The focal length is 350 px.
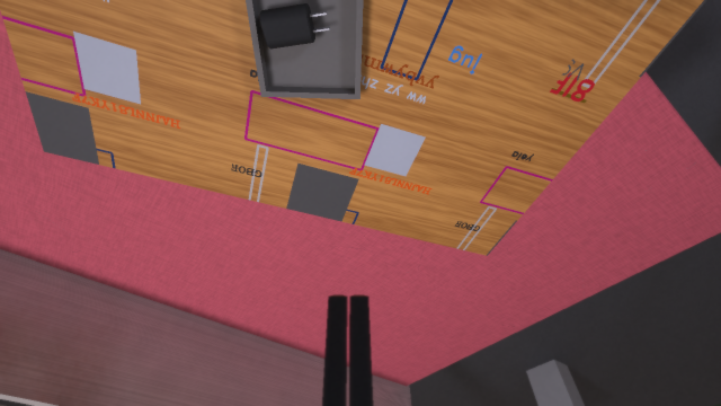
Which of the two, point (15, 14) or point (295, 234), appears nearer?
point (15, 14)

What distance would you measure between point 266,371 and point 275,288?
0.645 feet

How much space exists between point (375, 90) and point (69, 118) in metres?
0.346

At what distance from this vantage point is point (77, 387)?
0.499 metres

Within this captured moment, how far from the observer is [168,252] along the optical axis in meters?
0.546

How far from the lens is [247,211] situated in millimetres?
490

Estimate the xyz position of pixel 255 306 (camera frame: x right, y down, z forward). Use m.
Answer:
(-0.192, 0.188, 0.643)

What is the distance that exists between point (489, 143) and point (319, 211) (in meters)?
0.236

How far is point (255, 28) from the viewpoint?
0.320 metres

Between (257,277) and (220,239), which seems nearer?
(220,239)

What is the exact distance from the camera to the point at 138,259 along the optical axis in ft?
1.831

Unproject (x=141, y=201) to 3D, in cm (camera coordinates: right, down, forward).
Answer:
(-29.7, -0.2, 47.8)

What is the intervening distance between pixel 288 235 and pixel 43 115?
315 millimetres

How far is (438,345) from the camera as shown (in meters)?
0.739

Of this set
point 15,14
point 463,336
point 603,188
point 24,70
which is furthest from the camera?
point 463,336

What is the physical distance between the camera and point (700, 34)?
109.8cm

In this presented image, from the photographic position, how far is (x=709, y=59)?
1.147 metres
